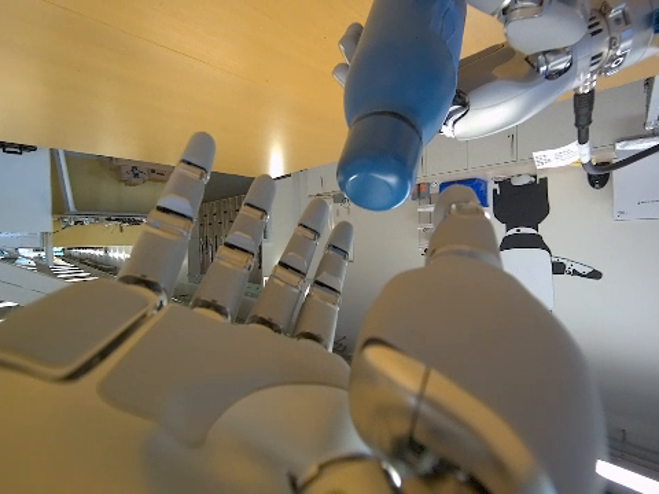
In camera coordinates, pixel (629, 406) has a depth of 148.9 in.
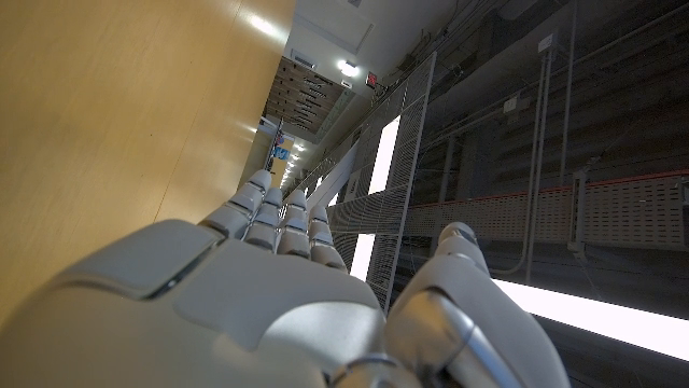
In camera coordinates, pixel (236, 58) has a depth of 23.2 in.
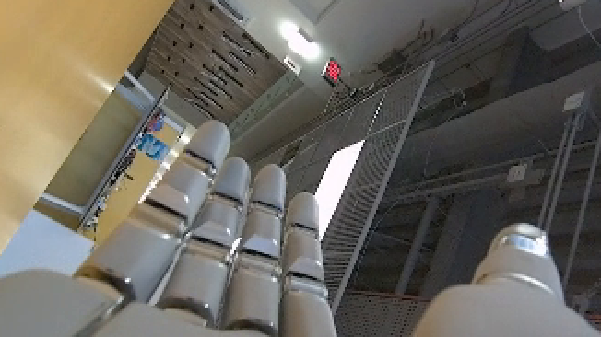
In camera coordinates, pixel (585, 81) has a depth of 102.7 in.
